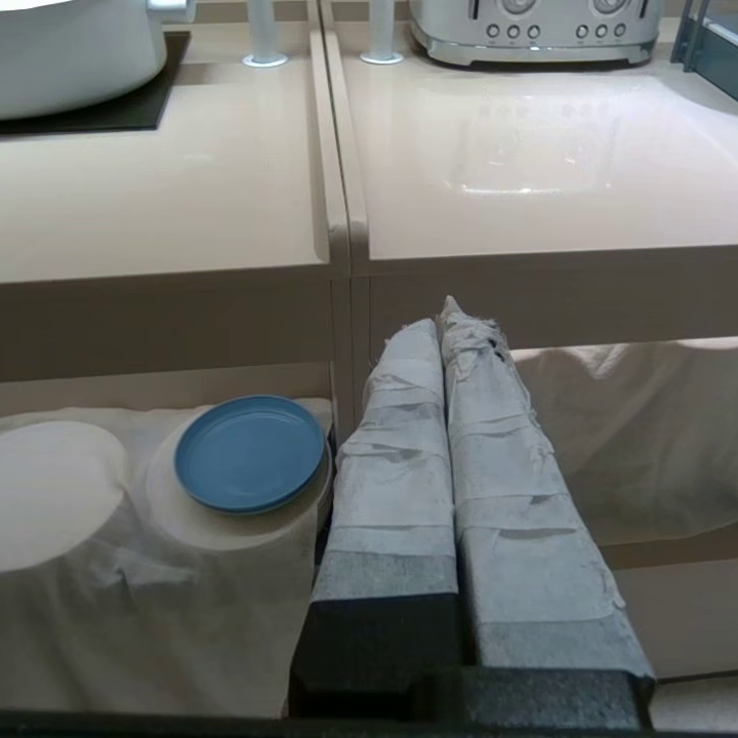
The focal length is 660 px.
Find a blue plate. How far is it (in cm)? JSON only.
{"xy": [248, 454], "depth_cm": 87.0}
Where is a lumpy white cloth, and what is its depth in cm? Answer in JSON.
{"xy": [713, 432], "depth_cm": 82.7}
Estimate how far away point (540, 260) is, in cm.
50.1
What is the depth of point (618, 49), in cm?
81.0
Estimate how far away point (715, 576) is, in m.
0.917
